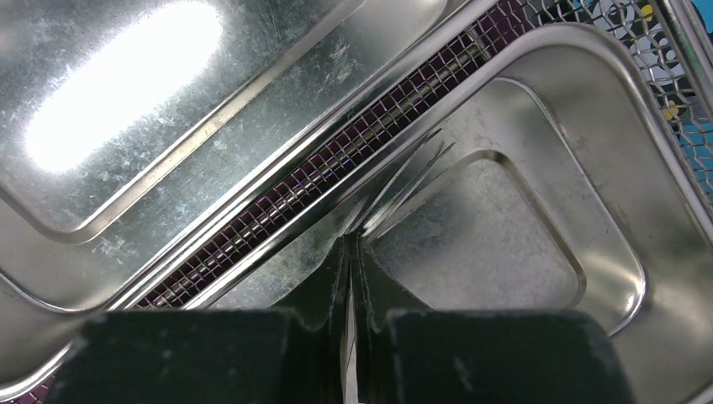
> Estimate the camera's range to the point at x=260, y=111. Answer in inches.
5.7 inches.
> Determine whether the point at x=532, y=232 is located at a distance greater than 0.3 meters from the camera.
No.
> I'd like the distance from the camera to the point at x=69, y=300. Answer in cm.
15.3 centimeters.
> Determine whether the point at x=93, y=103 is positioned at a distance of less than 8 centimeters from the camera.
No.
